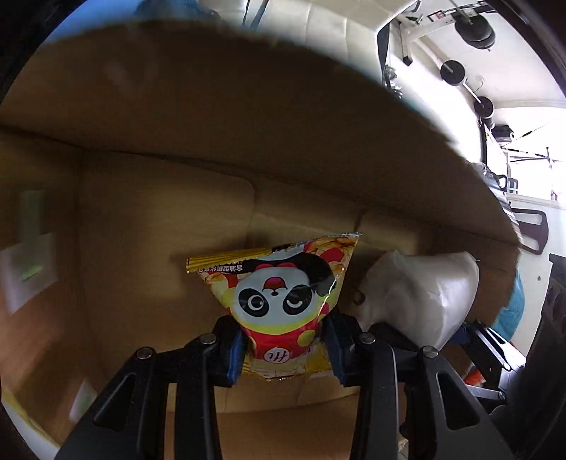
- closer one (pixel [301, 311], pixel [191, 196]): Pixel [301, 311]
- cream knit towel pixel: Not in frame
